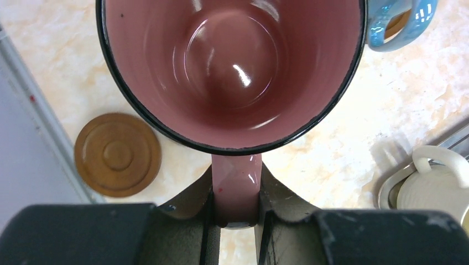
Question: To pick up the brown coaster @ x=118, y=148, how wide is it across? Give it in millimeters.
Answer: Probably around 108 millimeters.

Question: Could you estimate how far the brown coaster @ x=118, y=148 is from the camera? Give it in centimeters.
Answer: The camera is 30.6 centimeters from the brown coaster @ x=118, y=148.

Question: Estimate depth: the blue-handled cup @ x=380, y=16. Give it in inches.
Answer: Around 10.1 inches.

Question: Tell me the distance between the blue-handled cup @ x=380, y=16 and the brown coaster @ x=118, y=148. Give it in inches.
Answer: My estimate is 13.6 inches.

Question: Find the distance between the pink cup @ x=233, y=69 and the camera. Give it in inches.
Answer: 5.7 inches, roughly.

